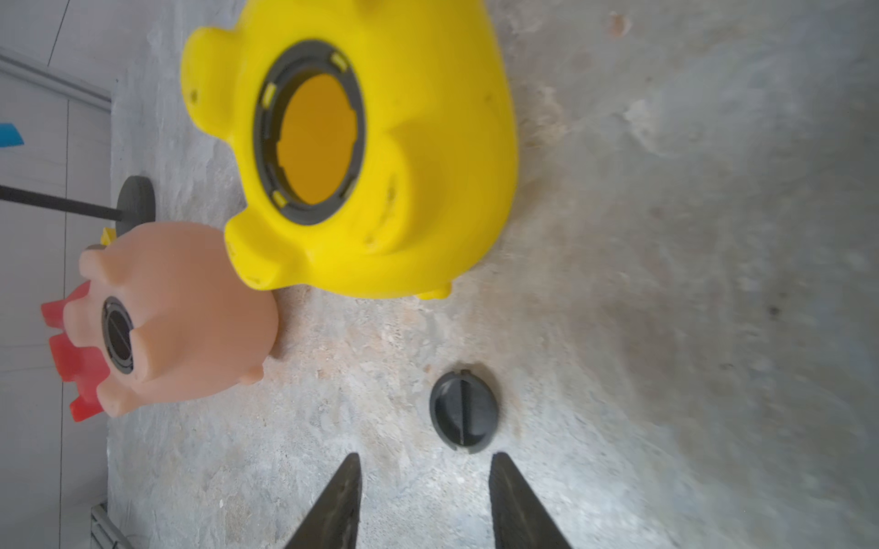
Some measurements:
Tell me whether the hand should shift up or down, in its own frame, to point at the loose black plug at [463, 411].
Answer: It's down.
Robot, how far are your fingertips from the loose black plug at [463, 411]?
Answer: Around 6.4 cm, I'd say.
